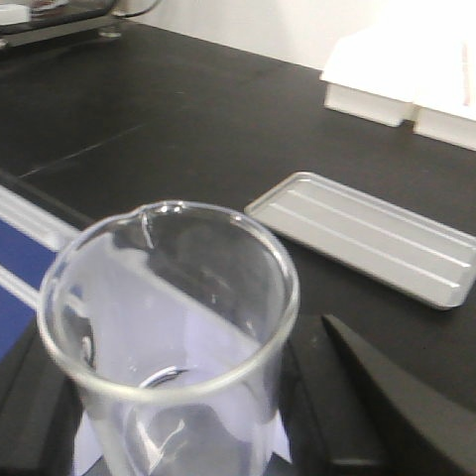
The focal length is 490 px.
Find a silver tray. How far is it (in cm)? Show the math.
Pixel: (432, 262)
Endpoints: (275, 187), (474, 281)
Apparent size = sqrt((474 - 275)^2 + (281 - 187)^2) = 220 px
Real size ≈ 23.8 cm
Depth = focal length * real size / apparent size = 490 * 23.8 / 220 = 53.0 cm
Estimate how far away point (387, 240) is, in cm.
54.9
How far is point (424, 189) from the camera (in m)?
0.66
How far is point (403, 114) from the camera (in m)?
0.82
